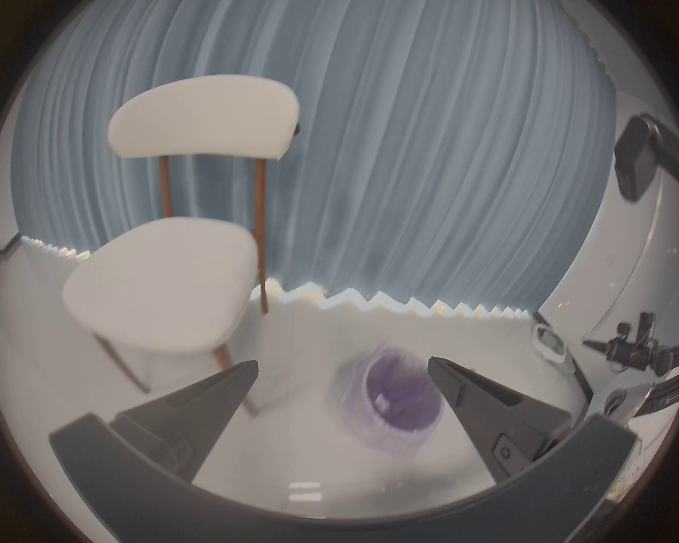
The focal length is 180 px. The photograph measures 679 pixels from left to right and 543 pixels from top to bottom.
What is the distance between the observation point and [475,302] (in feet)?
3.313

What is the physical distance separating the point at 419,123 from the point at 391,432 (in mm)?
869

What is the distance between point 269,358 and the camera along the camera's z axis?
0.603 meters

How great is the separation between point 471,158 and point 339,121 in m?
0.518

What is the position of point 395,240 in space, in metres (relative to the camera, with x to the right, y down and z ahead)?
(0.224, -0.127, 0.705)

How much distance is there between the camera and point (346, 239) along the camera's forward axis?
2.323 feet

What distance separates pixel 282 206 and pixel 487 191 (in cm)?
84.4

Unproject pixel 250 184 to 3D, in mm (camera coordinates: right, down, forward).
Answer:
(-298, -296, 541)

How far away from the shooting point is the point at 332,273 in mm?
791

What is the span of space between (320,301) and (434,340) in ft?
2.054

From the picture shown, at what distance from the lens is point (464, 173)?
57.4cm

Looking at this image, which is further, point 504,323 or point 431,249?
point 504,323

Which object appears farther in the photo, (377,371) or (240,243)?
(377,371)

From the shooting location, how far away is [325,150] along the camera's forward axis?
1.782 feet

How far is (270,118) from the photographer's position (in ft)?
0.897

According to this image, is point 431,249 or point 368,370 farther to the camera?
point 431,249

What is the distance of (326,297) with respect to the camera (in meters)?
0.876

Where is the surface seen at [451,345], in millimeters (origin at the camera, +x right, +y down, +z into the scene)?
(598, 388, 842)

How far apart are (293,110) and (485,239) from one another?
3.184ft

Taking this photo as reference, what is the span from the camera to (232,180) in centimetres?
49.6

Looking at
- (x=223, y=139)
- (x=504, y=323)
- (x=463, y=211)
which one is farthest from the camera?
(x=504, y=323)

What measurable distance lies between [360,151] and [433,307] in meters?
0.963

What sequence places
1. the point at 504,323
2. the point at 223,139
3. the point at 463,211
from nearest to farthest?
the point at 223,139 → the point at 463,211 → the point at 504,323
